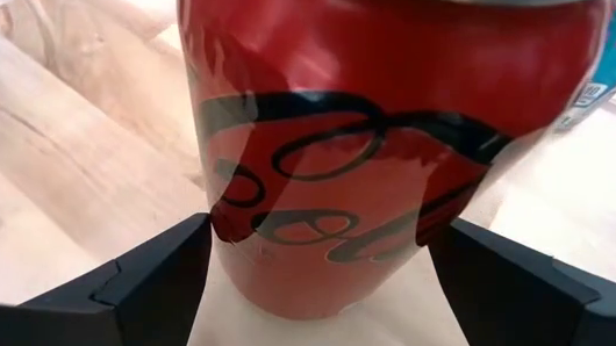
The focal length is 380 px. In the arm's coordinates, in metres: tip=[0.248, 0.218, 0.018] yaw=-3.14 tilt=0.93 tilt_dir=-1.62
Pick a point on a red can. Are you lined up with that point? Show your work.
Red can: pixel (386, 124)
Where the gripper would land if lowered vertically: (324, 225)
Offset right in the picture ≈ -0.002 m
Offset up in the picture ≈ -0.011 m, ignoring height (the point only appears above the landing spot because of the viewpoint)
Picture right, in the arm's axes = (cos(yaw), sin(yaw)) = (cos(-3.14), sin(-3.14)) = (-1.000, -0.002)
Picture up, in the arm's axes = (-sin(yaw), cos(yaw)) = (0.002, -1.000)
Move = offset right × picture right + offset up × picture up = -0.002 × (-1.000, -0.002) + (-0.011) × (0.002, -1.000) = (0.002, 0.011) m
Target = tip + move = (0.248, 0.218) + (0.002, 0.011) = (0.250, 0.229) m
Length of the move = √(0.002² + 0.011²) = 0.011 m
Lined up (within 0.02 m)? 0.011 < 0.02, so yes
